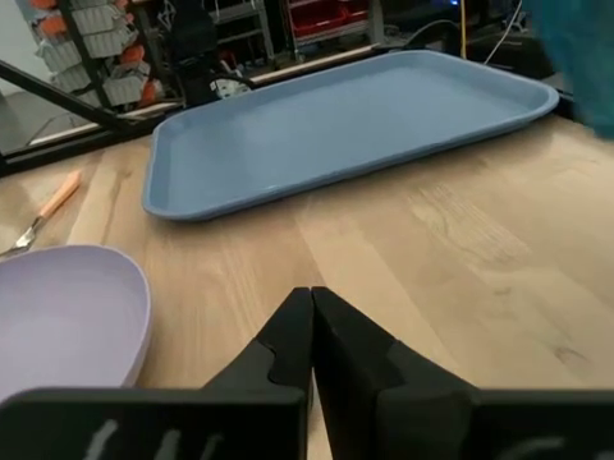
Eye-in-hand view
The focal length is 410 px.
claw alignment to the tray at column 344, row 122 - Right by 8 cm, then up by 0 cm
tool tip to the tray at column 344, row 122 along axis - 43 cm
